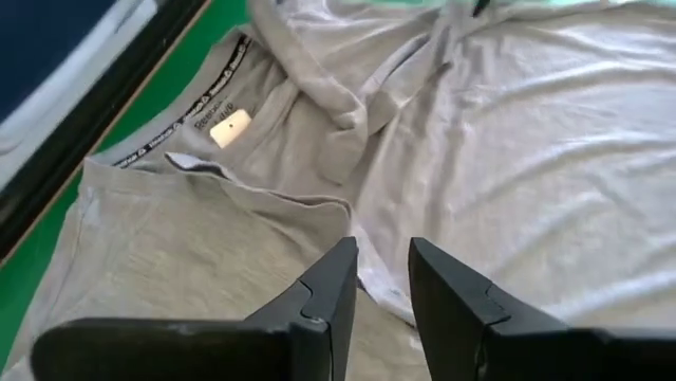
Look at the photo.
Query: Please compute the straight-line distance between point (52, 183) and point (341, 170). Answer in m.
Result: 0.226 m or so.
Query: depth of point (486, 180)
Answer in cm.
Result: Approximately 27.4 cm.
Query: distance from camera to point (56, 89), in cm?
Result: Close to 26.6 cm.
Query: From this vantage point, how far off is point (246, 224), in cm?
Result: Roughly 25.1 cm from the viewpoint.
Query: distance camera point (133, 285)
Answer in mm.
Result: Point (133, 285) sits about 230 mm away.
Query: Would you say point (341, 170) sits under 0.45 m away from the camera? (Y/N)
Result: Y
